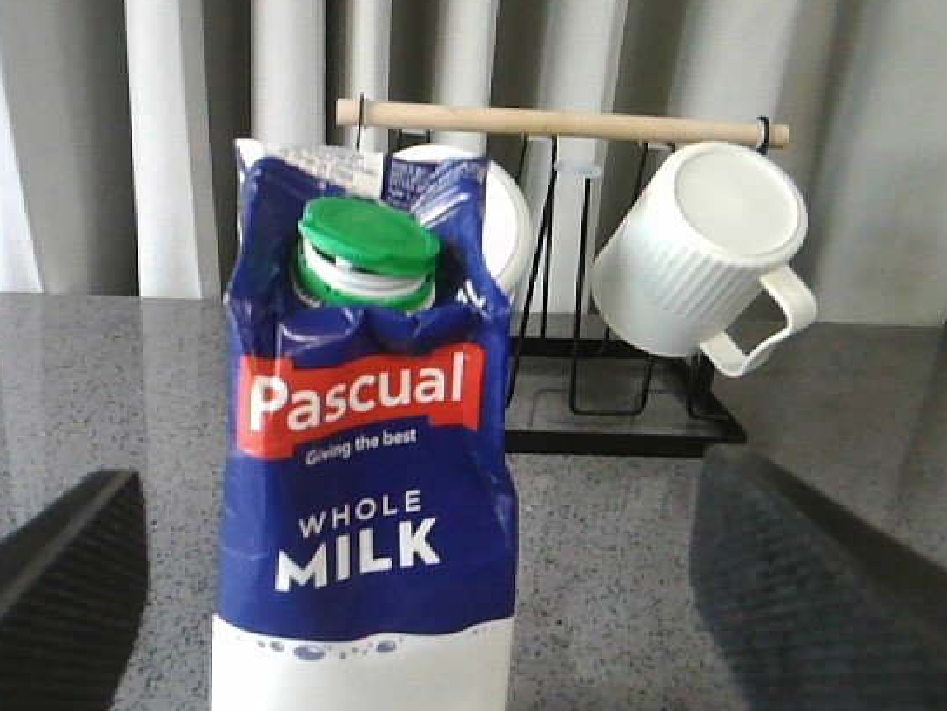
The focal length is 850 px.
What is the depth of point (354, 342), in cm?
17.0
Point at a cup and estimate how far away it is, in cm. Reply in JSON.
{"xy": [716, 225], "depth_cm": 40.4}
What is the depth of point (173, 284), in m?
0.625
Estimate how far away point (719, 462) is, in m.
0.097
